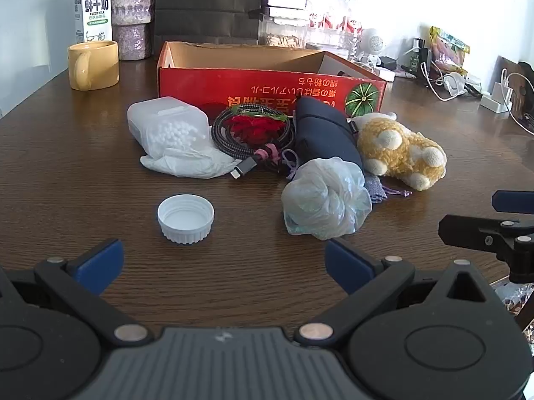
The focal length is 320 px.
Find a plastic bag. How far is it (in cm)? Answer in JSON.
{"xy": [326, 200], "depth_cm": 21.0}
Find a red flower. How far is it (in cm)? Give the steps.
Position in the image: (253, 131)
Endpoints: (229, 129), (279, 133)
Size in pixels = sqrt((279 - 229)^2 + (133 - 129)^2) = 50 px
Physical size ≈ 5.3 cm
Distance from the camera = focal length * physical size / size in pixels = 320 * 5.3 / 50 = 33.9 cm
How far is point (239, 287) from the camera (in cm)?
19.2
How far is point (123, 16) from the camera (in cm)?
67.4
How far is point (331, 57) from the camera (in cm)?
58.5
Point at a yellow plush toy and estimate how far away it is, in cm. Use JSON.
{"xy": [390, 148], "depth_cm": 28.6}
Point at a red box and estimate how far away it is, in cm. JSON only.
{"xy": [211, 78], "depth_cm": 38.5}
